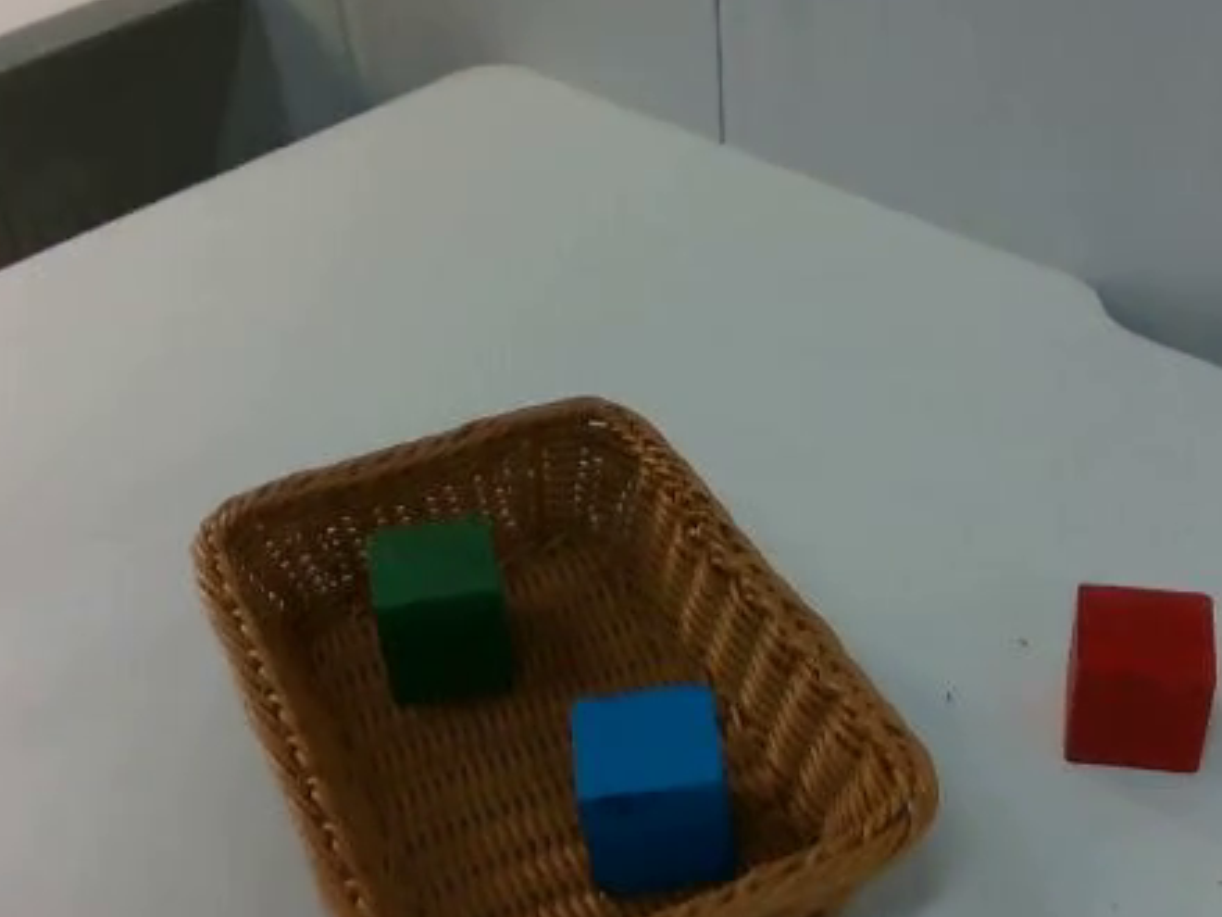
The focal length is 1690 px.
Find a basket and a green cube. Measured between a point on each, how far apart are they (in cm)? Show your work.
Basket: at (431, 812), depth ≈ 62.5 cm
Green cube: at (431, 571), depth ≈ 64.9 cm
Difference in the image plane ≈ 9.0 cm
Depth difference = 64.9 − 62.5 = 2.4 cm
Straight-line distance = √(difference in the image plane² + depth difference²) = √(9.0² + 2.4²) = 9.3 cm
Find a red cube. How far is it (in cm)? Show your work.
Location: (1142, 679)
Edge pixels: (1134, 765), (1149, 591)
Apparent size = √((1149 − 1134)² + (765 − 591)²) = 175 px
Real size ≈ 6.5 cm
Distance = focal length × real size / apparent size = 1690 × 6.5 / 175 = 62.8 cm
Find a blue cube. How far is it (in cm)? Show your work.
Location: (654, 807)
Edge pixels: (636, 694), (666, 886)
Apparent size = √((666 − 636)² + (886 − 694)²) = 194 px
Real size ≈ 6.7 cm
Distance = focal length × real size / apparent size = 1690 × 6.7 / 194 = 58.4 cm
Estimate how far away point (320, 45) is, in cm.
129.6
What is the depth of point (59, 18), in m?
1.225
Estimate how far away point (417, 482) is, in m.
0.707
